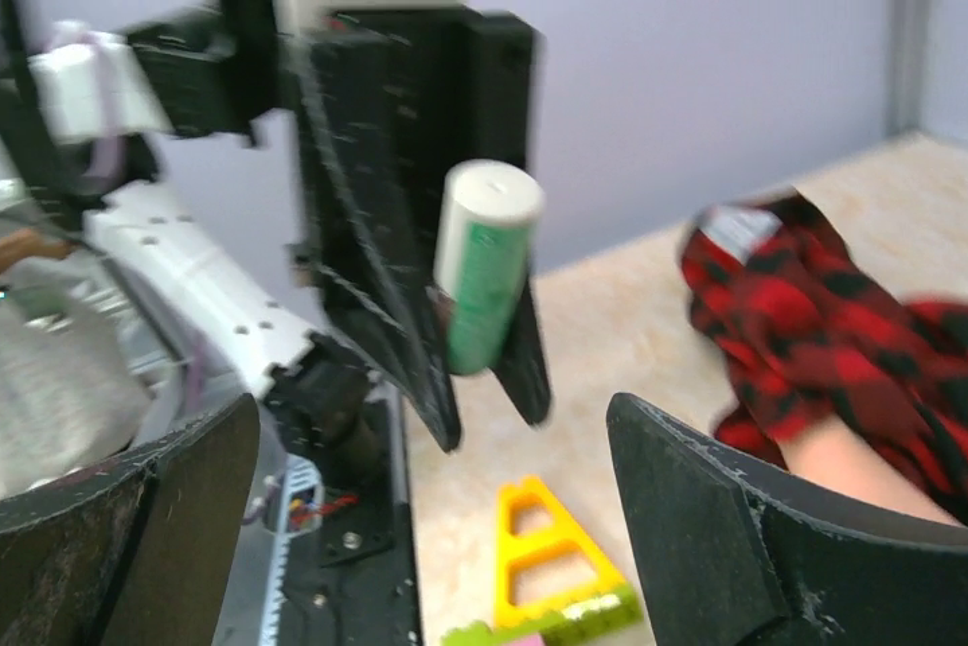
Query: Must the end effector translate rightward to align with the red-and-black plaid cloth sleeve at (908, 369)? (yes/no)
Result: yes
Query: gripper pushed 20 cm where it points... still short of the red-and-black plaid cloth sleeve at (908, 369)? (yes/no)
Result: no
